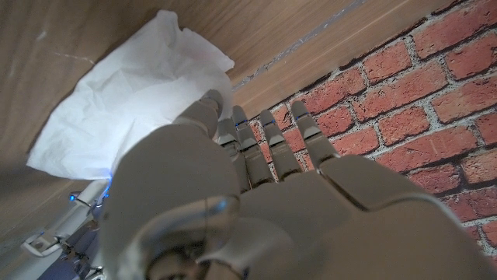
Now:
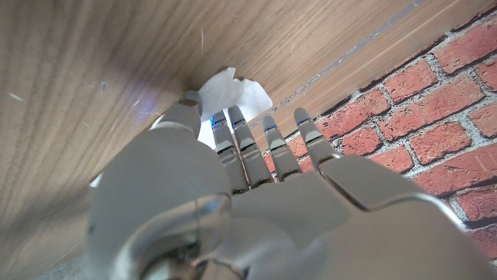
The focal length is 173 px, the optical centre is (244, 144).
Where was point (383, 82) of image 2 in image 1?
[362, 61]
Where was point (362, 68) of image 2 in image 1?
[346, 41]
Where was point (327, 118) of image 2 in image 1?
[305, 95]
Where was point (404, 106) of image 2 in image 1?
[378, 88]
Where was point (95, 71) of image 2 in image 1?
out of view
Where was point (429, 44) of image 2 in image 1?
[410, 26]
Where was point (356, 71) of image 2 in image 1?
[339, 43]
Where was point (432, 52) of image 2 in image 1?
[411, 34]
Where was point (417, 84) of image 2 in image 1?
[393, 66]
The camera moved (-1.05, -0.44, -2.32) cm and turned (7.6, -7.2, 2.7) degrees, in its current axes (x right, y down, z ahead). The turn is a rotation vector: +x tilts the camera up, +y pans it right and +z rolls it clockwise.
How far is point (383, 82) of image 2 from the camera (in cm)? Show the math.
Same point in image 1: (362, 61)
Lens distortion: small, but non-square pixels can throw off triangulation
Estimated depth: about 42.1 cm
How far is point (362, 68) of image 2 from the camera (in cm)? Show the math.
Same point in image 1: (346, 41)
Lens distortion: small, but non-square pixels can throw off triangulation
Estimated depth: about 30.5 cm
